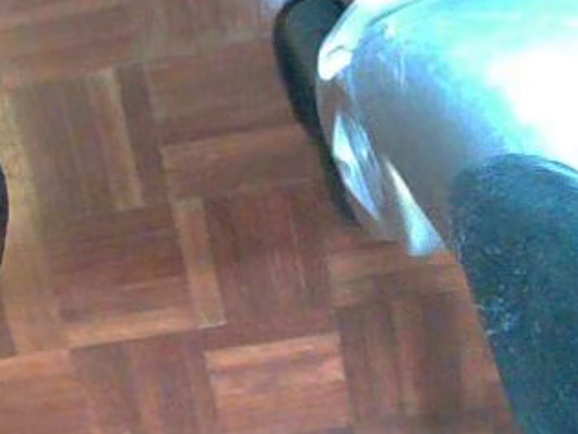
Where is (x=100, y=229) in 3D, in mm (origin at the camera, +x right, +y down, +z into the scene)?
(-174, 13, 675)

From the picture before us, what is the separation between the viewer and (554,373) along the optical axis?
8.3 cm

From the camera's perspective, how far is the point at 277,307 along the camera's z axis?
71.4 centimetres

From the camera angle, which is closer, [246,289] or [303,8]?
[303,8]

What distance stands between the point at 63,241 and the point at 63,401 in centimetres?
17.5

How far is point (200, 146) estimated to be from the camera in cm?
65.7

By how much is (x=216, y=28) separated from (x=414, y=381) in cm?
38.3

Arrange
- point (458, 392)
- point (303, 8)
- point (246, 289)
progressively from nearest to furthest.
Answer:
point (303, 8) → point (246, 289) → point (458, 392)

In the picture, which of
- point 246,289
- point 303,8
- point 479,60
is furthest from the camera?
point 246,289

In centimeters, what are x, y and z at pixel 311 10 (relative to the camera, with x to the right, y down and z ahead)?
(1.7, -16.8, 60.5)

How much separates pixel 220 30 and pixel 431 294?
0.311m

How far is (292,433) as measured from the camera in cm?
75.9

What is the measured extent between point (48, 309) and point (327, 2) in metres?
0.384

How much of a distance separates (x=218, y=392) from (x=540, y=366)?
679 millimetres

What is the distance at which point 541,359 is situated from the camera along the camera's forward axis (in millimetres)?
86

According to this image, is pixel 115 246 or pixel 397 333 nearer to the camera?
pixel 115 246

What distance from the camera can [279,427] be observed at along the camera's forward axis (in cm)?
75.6

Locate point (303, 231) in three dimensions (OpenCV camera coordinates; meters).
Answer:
(0.011, 0.013, 0.691)

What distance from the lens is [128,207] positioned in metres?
0.669

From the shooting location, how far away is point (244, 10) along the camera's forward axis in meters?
0.620

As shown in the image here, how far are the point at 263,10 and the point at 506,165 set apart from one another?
55.1cm

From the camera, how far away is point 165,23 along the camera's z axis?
0.619 metres

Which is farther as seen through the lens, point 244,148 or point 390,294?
point 390,294
